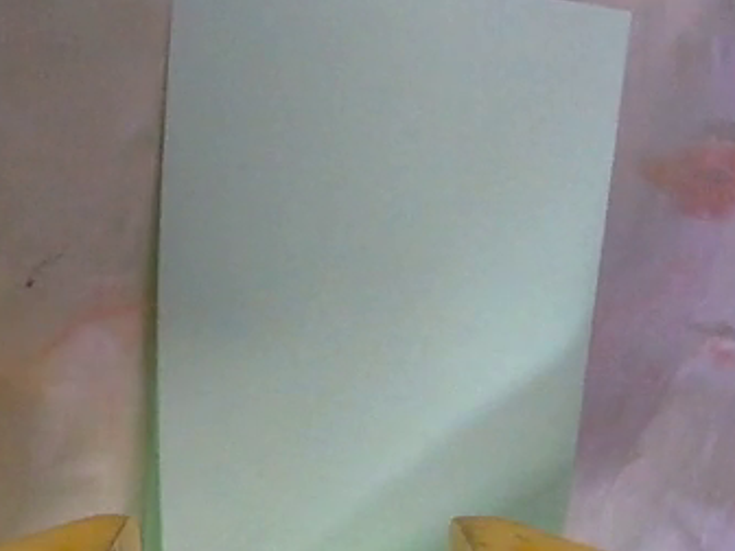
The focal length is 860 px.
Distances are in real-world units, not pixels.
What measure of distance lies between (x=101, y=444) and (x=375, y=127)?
5.7 cm

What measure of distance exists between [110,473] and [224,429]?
0.017 meters

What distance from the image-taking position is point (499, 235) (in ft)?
0.505

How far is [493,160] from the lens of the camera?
0.148 metres

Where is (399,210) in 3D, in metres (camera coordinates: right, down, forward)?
(0.005, -0.010, 0.132)

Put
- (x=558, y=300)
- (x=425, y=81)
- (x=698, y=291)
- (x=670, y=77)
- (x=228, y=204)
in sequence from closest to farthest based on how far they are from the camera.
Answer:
1. (x=228, y=204)
2. (x=425, y=81)
3. (x=558, y=300)
4. (x=670, y=77)
5. (x=698, y=291)

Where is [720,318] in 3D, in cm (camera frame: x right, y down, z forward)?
(12.5, 1.5, 32.0)

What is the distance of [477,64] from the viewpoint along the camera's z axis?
0.456ft

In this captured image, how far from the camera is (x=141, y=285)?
3.94 inches

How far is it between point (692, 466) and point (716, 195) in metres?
0.119

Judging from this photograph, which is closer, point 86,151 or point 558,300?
point 86,151

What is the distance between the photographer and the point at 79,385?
0.097 metres

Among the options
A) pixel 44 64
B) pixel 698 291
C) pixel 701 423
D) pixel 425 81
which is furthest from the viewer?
pixel 701 423

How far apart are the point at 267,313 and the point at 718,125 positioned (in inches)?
7.57

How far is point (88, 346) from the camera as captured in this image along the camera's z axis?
9.6cm

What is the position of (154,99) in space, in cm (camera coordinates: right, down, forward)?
(-2.4, -2.0, 9.4)

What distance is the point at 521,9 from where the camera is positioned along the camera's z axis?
14.5 centimetres

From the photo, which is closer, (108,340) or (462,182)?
(108,340)

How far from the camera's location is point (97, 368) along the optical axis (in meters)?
0.098

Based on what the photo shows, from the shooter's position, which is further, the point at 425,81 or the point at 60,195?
the point at 425,81

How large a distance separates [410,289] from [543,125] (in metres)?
0.043

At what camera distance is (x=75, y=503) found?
0.101 m

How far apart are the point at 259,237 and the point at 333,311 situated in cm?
2.0
